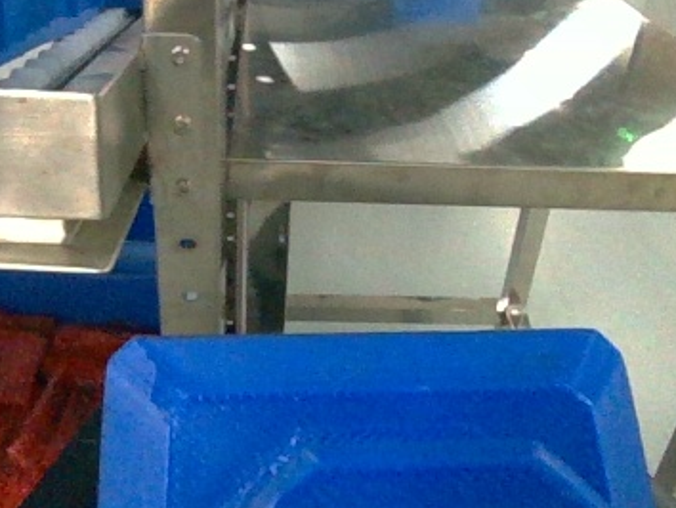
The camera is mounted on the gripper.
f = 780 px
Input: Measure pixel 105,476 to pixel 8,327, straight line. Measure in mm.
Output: 1039 mm
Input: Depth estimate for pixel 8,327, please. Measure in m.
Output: 1.010 m
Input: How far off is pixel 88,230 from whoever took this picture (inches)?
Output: 17.6 in
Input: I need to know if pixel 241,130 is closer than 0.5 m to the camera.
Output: No
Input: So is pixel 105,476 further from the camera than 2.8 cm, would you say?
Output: Yes
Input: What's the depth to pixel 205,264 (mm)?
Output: 604 mm
